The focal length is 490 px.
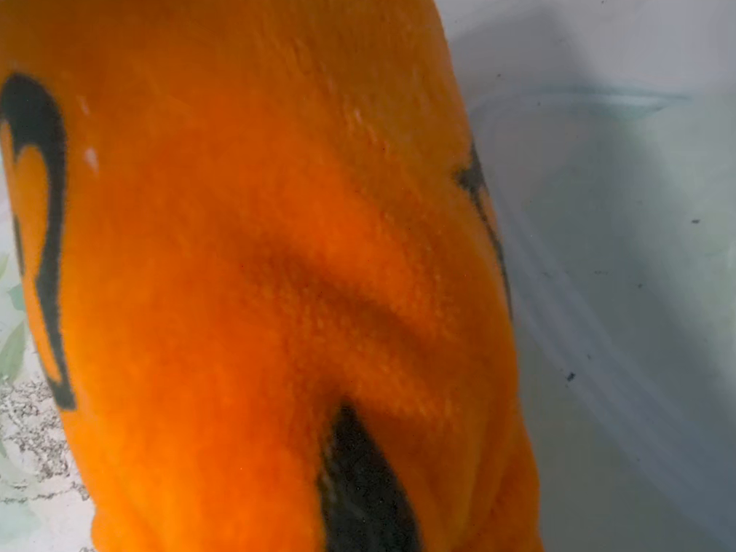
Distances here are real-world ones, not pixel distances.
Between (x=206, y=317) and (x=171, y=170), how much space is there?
0.79 inches

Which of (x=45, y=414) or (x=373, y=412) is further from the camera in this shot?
(x=45, y=414)

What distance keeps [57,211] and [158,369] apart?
1.01 inches

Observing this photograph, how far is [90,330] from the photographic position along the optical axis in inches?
2.44

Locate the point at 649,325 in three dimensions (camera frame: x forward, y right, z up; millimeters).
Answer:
(157, 83, -14)

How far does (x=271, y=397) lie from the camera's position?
0.06m

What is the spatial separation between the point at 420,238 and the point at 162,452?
4.4 cm

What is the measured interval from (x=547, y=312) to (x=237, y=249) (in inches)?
4.97

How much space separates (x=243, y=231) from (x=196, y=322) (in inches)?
0.52

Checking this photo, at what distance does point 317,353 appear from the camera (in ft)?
0.21

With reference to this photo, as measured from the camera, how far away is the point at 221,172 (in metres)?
0.07

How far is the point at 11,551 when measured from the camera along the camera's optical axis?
0.18m

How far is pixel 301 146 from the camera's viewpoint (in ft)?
0.23

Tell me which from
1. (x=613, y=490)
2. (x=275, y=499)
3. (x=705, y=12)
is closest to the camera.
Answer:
(x=275, y=499)

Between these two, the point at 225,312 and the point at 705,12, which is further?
the point at 705,12

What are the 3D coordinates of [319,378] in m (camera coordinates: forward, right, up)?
(0.063, -0.006, -0.013)

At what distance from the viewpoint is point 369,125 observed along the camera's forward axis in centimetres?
7.5

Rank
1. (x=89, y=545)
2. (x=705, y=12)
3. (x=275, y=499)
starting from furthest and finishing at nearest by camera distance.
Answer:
(x=705, y=12) > (x=89, y=545) > (x=275, y=499)

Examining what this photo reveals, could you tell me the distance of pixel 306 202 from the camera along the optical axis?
0.07 metres

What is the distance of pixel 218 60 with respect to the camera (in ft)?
0.24

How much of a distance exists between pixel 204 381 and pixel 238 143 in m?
0.03

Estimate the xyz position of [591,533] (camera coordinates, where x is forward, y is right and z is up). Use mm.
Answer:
(139, 61, -67)

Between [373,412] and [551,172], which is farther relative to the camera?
[551,172]
